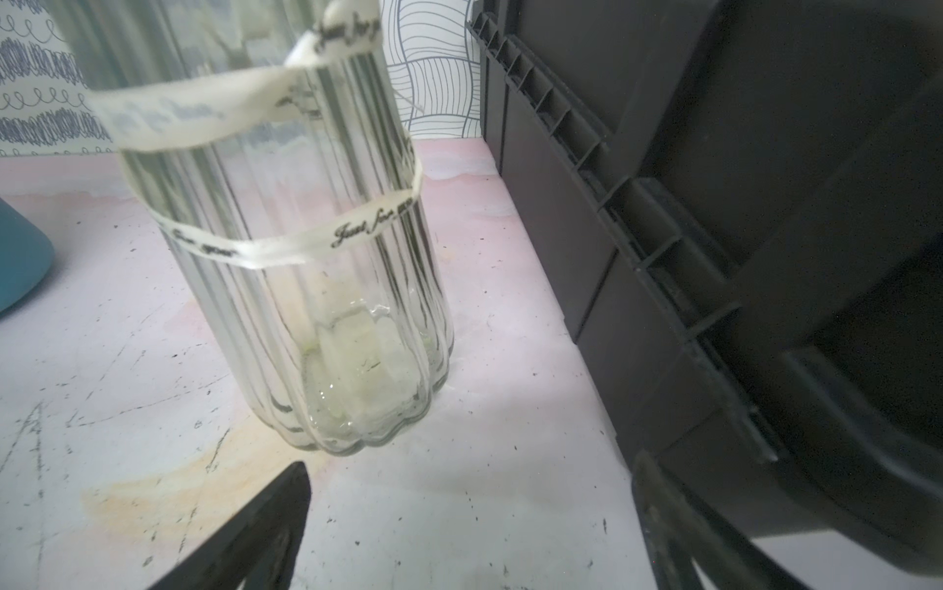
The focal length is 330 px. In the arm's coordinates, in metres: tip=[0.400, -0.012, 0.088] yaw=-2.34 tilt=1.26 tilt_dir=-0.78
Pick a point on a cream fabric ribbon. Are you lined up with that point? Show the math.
Cream fabric ribbon: at (295, 248)
Where the gripper would land if lowered vertically: (462, 535)
Offset right in the picture ≈ -0.047 m
Offset up in the picture ≈ 0.033 m
Picture right, in the arm's axes = (cos(yaw), sin(yaw)) = (cos(-2.34), sin(-2.34)) = (-0.696, -0.718)
Picture up, in the arm's axes = (-sin(yaw), cos(yaw)) = (0.718, -0.696)
Move = offset right * picture right + offset up * picture up = -0.047 * (-0.696, -0.718) + 0.033 * (0.718, -0.696) = (0.056, 0.011) m
Target = tip + move = (0.400, -0.012) + (0.056, 0.011) = (0.456, -0.001) m
Distance to move = sqrt(0.056^2 + 0.011^2) = 0.057 m
Lined up (within 0.02 m)? 0.057 >= 0.02, so no
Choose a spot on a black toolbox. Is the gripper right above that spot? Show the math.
Black toolbox: at (663, 204)
Where the gripper would land if lowered vertically: (462, 535)
Offset right in the picture ≈ 0.062 m
Offset up in the picture ≈ 0.064 m
Picture right, in the arm's axes = (cos(yaw), sin(yaw)) = (cos(-2.34), sin(-2.34)) = (-0.696, -0.718)
Picture up, in the arm's axes = (-sin(yaw), cos(yaw)) = (0.718, -0.696)
Move = offset right * picture right + offset up * picture up = 0.062 * (-0.696, -0.718) + 0.064 * (0.718, -0.696) = (0.003, -0.089) m
Target = tip + move = (0.400, -0.012) + (0.003, -0.089) = (0.403, -0.101) m
Distance to move = sqrt(0.003^2 + (-0.089)^2) = 0.089 m
Lined up (within 0.02 m)? 0.089 >= 0.02, so no
